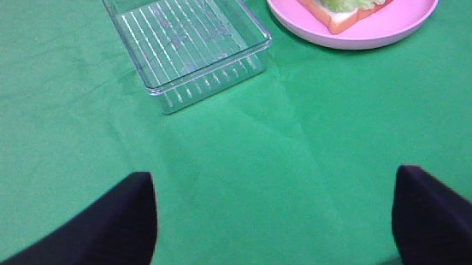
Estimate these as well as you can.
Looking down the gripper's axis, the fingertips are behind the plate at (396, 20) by 391 millimeters.
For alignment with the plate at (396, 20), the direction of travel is right.
